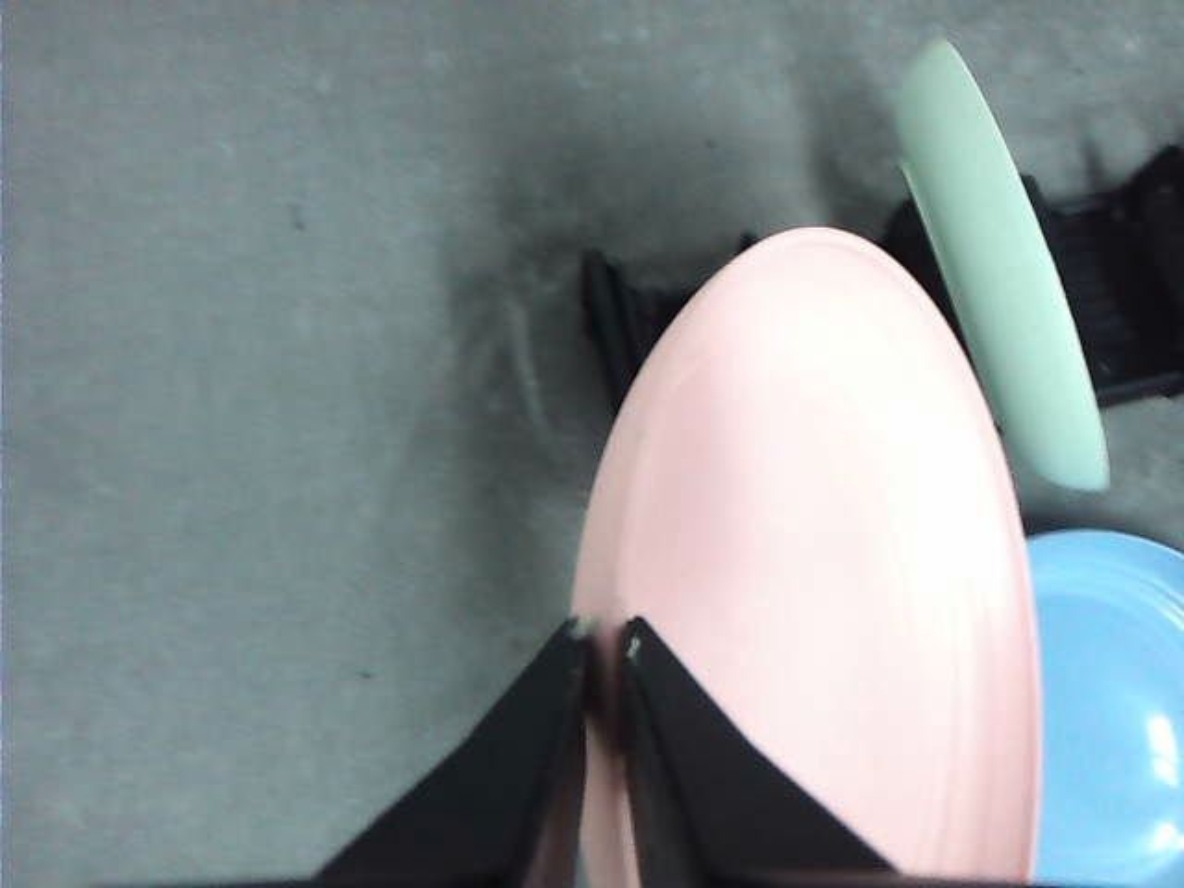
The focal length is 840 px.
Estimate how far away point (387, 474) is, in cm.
43.1
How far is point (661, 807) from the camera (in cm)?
8.8
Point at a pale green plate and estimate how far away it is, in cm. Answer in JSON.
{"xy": [1001, 276], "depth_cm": 28.4}
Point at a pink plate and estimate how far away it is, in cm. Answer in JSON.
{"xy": [803, 513], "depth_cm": 21.7}
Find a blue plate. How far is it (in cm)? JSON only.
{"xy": [1107, 587], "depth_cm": 41.6}
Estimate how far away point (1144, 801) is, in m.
0.404
